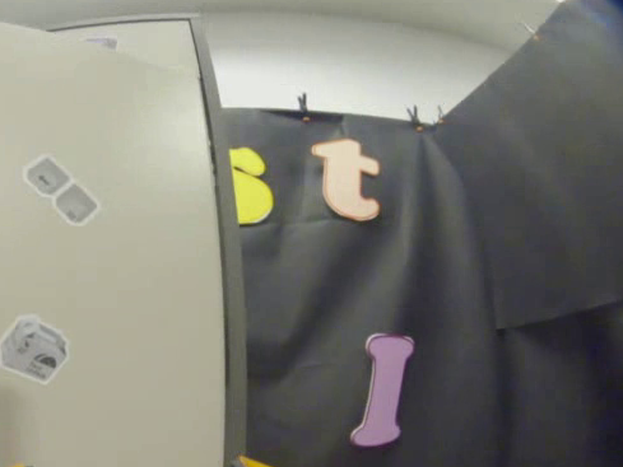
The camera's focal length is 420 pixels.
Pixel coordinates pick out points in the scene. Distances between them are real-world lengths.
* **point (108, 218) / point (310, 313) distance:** 25.4 in
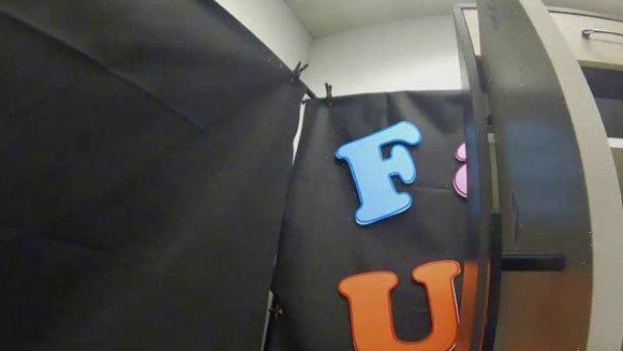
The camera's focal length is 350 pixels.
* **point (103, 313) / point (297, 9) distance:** 87.1 in
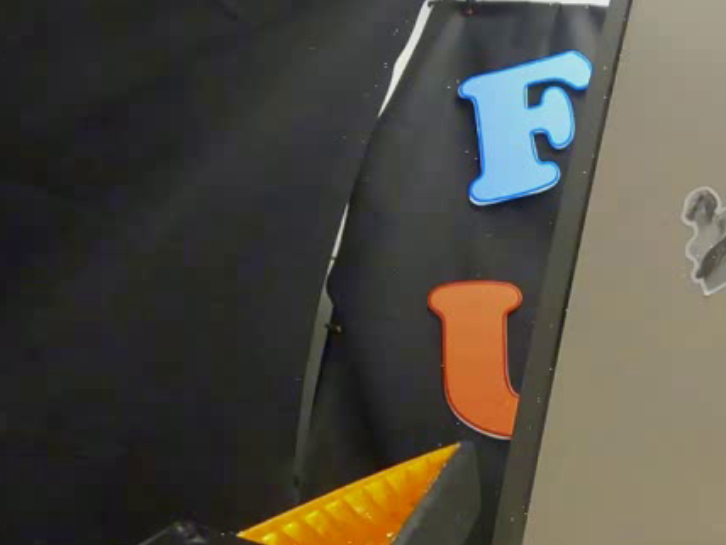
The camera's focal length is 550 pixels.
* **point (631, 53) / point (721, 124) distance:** 4.4 in
